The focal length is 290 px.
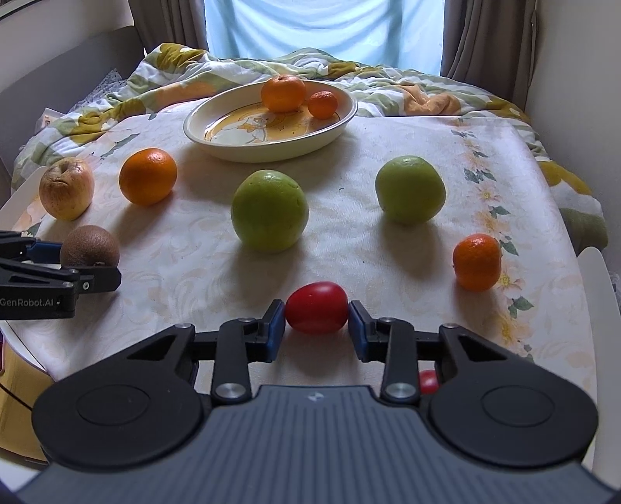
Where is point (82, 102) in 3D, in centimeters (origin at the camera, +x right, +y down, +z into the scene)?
(-107.3, -62.7, 90.3)

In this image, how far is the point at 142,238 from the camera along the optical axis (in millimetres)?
213

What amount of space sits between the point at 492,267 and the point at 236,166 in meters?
0.236

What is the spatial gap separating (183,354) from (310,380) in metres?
0.086

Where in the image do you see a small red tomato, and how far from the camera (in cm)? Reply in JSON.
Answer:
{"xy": [316, 313], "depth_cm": 12.9}

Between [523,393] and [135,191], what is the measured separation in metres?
0.277

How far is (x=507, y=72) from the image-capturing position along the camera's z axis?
3.148 feet

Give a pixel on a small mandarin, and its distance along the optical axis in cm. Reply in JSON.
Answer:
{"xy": [476, 262], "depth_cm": 15.6}

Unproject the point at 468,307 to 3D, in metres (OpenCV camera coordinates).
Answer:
(0.098, 0.044, 0.162)

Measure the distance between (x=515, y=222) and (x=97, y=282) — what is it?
32.4 cm

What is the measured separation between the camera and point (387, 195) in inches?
7.71

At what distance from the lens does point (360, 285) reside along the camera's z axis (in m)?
0.179

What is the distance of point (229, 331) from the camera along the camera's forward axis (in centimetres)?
8.9

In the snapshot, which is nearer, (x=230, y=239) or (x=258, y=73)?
(x=230, y=239)

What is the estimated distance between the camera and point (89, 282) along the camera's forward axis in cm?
14.1

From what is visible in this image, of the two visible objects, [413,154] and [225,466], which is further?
[413,154]

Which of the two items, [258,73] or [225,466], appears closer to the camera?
[225,466]

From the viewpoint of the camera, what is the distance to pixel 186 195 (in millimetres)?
247

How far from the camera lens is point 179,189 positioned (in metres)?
0.253
